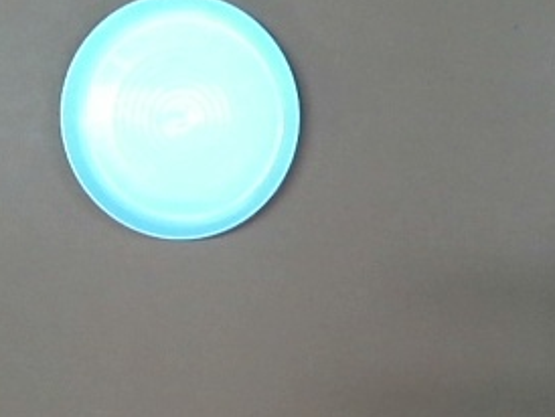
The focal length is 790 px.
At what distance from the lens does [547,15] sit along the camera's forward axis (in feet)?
2.03

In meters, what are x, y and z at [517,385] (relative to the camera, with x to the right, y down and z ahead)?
(0.196, 0.145, 0.632)

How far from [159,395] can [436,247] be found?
258 mm

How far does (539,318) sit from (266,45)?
304mm

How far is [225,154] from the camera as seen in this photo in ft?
2.05

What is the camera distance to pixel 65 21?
2.078 feet

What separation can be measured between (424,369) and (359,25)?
0.905ft

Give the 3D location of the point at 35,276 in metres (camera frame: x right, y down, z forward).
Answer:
(-0.200, 0.056, 0.643)

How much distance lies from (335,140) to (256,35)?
9.9 centimetres

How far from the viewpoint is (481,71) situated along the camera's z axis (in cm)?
62.3

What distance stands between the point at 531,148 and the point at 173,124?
0.915 ft

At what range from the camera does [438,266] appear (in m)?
0.63

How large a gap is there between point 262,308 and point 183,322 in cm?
6.6

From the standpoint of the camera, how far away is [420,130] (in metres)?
0.63

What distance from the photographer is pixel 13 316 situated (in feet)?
2.12

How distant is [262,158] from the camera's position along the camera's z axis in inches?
24.50

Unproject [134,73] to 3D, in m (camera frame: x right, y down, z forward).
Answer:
(-0.111, -0.102, 0.625)

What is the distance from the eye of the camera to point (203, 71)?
0.62 metres
